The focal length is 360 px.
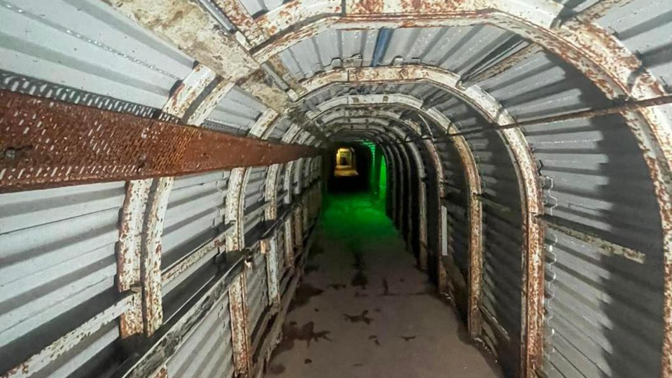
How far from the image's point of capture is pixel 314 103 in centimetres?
520

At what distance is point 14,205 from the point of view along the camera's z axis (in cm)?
157

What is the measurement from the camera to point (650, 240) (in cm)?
249

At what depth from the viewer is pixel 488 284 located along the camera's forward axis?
5234mm

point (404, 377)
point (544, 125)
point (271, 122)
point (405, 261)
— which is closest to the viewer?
point (544, 125)

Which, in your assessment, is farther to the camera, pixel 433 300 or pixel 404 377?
pixel 433 300

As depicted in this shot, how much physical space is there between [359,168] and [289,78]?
75.0 feet

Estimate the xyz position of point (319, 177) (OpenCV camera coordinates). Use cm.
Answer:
(-73, -51, 1530)

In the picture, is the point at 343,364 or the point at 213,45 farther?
the point at 343,364

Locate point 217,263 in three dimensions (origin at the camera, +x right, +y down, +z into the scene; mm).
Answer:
(-1313, 820, 3928)

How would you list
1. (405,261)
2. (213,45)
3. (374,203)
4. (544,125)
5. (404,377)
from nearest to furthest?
(213,45), (544,125), (404,377), (405,261), (374,203)

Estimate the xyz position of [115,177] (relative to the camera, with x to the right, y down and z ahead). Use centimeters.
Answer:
(-88, -5, 141)

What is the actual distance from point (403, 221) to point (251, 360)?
774 centimetres

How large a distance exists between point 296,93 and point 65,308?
8.29 feet

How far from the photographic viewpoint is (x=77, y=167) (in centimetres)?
122

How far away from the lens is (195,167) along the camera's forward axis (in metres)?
2.02

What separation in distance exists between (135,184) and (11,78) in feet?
2.97

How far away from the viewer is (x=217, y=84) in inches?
89.0

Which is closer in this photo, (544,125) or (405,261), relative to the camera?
(544,125)

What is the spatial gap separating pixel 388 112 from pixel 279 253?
3.42m

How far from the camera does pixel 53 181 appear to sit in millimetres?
1142

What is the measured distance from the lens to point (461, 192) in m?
6.23

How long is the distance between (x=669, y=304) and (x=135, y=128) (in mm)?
3278
